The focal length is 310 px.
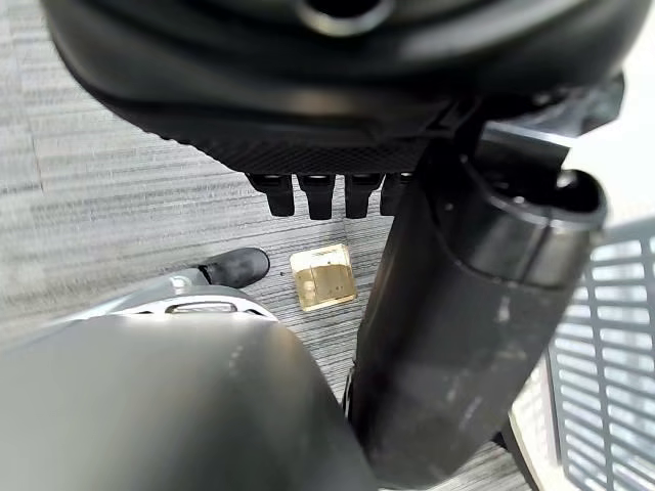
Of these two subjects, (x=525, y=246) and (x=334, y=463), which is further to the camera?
(x=334, y=463)

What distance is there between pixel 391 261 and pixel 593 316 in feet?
0.759

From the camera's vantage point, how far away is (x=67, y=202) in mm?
487

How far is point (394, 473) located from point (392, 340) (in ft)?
0.134

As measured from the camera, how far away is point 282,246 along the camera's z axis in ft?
1.878

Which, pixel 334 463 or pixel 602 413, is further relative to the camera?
pixel 602 413

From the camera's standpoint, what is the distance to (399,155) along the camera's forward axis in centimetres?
7.3

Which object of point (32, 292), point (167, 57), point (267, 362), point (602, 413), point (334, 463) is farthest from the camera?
point (32, 292)

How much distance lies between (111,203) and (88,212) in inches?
1.39

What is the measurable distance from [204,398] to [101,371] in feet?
0.102

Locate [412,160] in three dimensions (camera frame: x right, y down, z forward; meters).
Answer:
(0.017, -0.023, 0.075)

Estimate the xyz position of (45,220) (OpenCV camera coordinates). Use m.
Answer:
(-0.465, -0.056, 0.478)

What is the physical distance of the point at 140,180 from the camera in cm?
51.5

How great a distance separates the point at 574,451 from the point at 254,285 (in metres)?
0.474

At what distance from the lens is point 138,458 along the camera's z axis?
0.060m

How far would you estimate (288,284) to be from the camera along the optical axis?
22.52 inches

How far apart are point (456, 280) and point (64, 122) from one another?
0.674 meters

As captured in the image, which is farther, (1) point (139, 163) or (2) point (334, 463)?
(1) point (139, 163)

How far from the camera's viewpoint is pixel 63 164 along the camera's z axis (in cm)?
48.7

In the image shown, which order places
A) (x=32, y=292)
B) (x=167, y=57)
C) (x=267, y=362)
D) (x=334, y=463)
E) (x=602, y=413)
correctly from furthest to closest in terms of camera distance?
(x=32, y=292) > (x=602, y=413) > (x=267, y=362) > (x=334, y=463) > (x=167, y=57)

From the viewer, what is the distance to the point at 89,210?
49.4cm

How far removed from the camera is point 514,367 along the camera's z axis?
5.7 cm

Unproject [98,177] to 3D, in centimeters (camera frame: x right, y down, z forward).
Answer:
(-39.6, -12.8, 49.9)
